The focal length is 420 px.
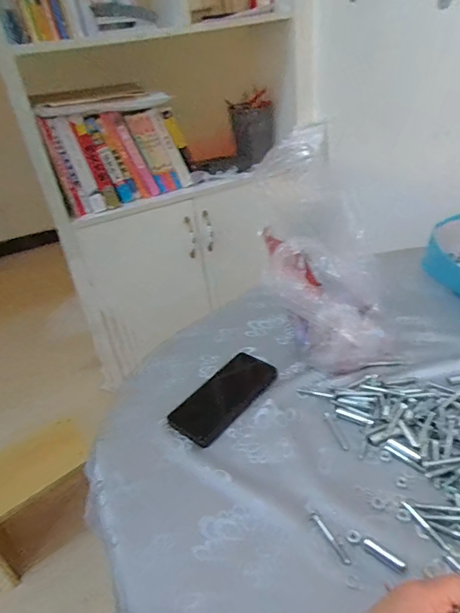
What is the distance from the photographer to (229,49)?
3.971ft

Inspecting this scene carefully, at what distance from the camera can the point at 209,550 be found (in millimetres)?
430

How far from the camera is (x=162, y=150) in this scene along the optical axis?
1.281 meters

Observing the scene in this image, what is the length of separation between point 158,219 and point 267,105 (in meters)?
0.516

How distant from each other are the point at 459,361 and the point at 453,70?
0.672m

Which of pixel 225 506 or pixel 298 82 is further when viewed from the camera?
pixel 298 82

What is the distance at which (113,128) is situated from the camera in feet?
3.799

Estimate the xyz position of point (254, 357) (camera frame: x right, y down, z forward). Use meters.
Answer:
(0.038, 0.081, 0.665)

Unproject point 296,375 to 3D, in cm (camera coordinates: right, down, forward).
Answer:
(9.8, 10.2, 61.7)

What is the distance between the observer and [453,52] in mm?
887

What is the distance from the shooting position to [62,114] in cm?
103.8

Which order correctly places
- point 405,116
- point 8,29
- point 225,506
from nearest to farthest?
point 225,506 < point 8,29 < point 405,116

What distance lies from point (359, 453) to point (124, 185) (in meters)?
0.982

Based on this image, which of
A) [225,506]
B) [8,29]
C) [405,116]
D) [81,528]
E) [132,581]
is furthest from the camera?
[81,528]

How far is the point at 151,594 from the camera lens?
402 millimetres

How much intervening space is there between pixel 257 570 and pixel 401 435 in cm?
22.9

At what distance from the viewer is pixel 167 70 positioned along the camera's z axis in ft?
3.660

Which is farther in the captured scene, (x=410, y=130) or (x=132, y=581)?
(x=410, y=130)

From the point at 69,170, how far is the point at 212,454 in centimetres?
90.4

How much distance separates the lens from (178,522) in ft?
1.501

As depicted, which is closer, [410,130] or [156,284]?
[410,130]

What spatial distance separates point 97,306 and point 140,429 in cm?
109.4

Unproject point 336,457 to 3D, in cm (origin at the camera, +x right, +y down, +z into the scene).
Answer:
(12.8, 18.1, 50.4)
